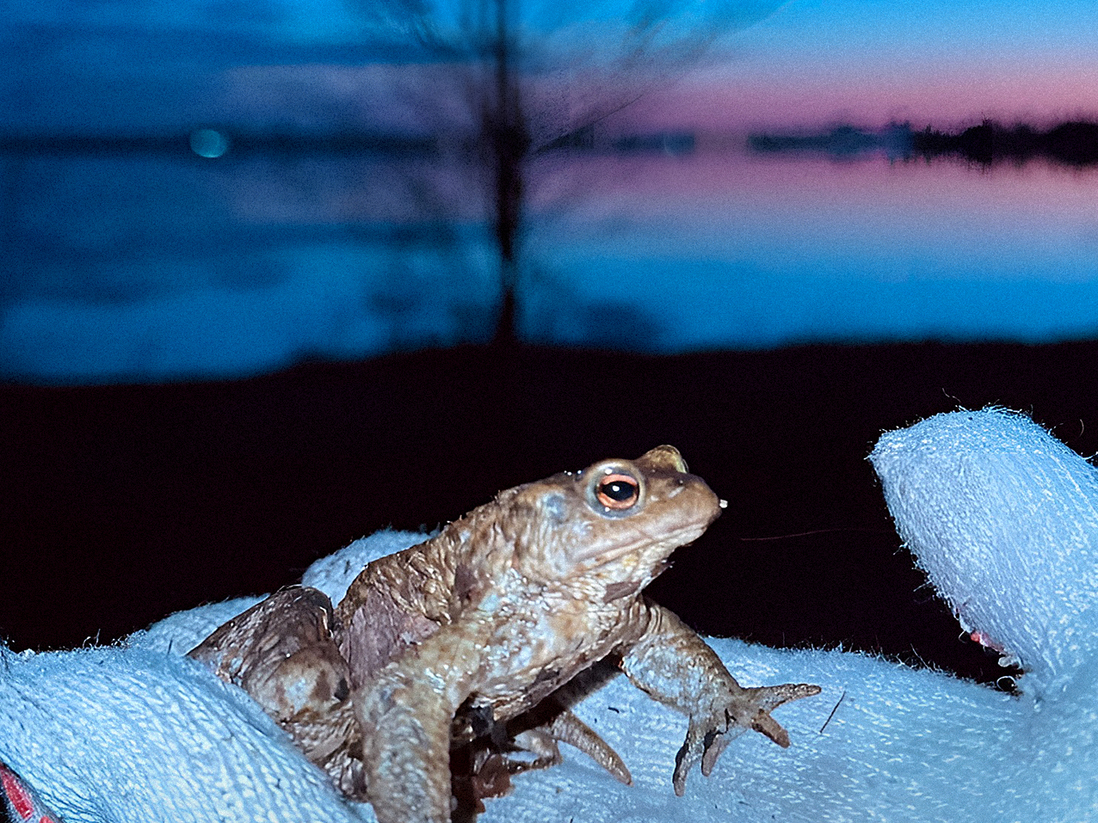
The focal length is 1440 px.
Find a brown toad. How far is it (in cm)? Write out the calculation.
Pixel: (494, 655)
Edge pixels: (285, 728), (718, 508)
Size in pixels = sqrt((718 - 285)^2 + (728 - 508)^2) = 486 px
True size: about 5.8 cm
Distance from the camera = focal length * true size / size in pixels = 1440 * 5.8 / 486 = 17.2 cm
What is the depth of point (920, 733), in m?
0.179
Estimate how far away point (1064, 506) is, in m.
0.177
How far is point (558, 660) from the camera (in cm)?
17.2
